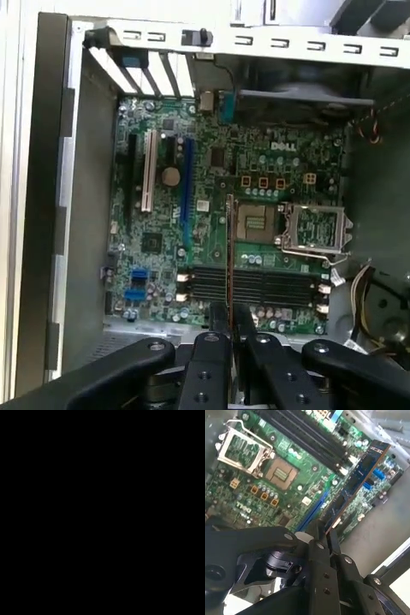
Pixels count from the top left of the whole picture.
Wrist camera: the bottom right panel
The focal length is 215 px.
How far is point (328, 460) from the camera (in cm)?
32.0
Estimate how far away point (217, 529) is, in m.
0.297
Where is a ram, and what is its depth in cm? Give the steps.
Pixel: (359, 470)
Edge pixels: (325, 526), (382, 442)
Size in pixels = sqrt((382 - 325)**2 + (526 - 442)**2) = 102 px
True size ~ 6.5 cm
Depth = focal length * true size / size in pixels = 215 * 6.5 / 102 = 13.7 cm
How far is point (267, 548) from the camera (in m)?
0.099
